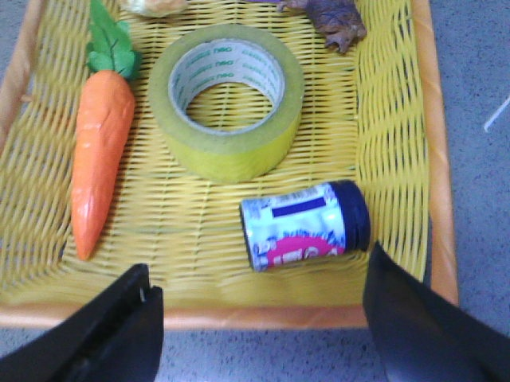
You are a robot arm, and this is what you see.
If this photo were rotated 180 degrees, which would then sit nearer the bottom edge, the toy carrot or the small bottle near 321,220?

the toy carrot

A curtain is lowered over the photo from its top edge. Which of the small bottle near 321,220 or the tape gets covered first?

the tape

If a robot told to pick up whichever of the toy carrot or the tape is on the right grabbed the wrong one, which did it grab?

the toy carrot

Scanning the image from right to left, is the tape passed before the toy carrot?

yes

